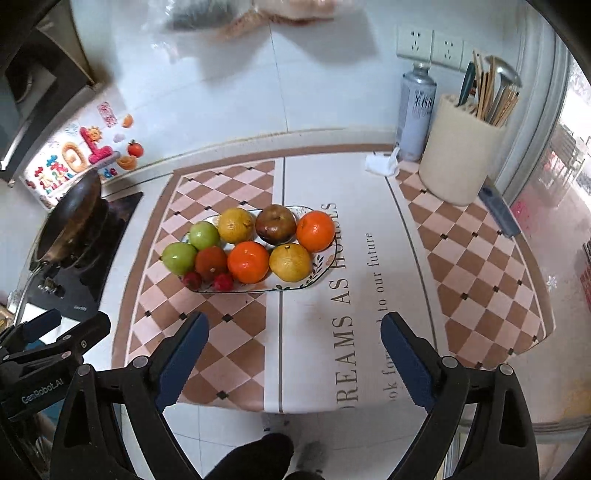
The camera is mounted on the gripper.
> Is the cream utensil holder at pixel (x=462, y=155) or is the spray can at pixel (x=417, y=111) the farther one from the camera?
The farther one is the spray can.
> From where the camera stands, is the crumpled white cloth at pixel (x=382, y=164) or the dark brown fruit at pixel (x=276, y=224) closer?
The dark brown fruit.
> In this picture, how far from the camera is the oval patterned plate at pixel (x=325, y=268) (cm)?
Roughly 32.8 cm.
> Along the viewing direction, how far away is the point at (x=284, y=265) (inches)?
Looks like 12.1 in.
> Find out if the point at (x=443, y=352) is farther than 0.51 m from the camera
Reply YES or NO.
NO
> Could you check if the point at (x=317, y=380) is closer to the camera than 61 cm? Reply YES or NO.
YES
